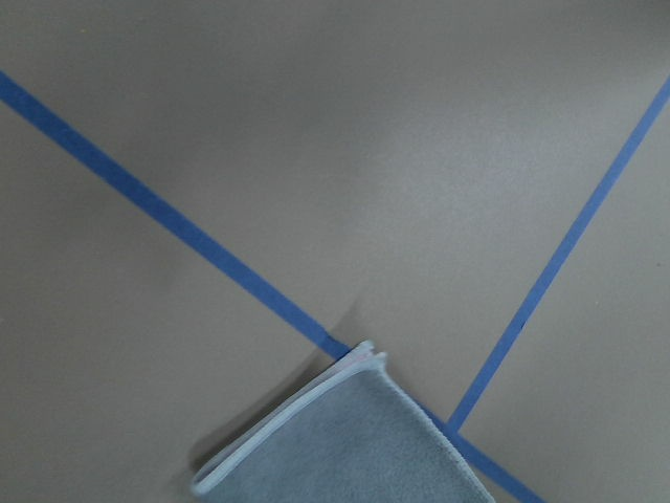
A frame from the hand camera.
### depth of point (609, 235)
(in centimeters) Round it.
The distance between the lens and point (609, 235) is 34 centimeters.

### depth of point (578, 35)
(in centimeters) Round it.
The distance between the lens and point (578, 35) is 32 centimeters.

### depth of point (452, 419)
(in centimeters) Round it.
The distance between the lens and point (452, 419) is 30 centimeters.

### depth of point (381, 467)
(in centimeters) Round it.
The distance between the lens and point (381, 467) is 28 centimeters.

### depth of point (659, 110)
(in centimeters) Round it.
The distance between the lens and point (659, 110) is 35 centimeters.

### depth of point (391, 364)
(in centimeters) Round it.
The distance between the lens and point (391, 364) is 28 centimeters.

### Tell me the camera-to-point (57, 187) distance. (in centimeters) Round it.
Along the camera's viewing axis, point (57, 187) is 22 centimeters out.

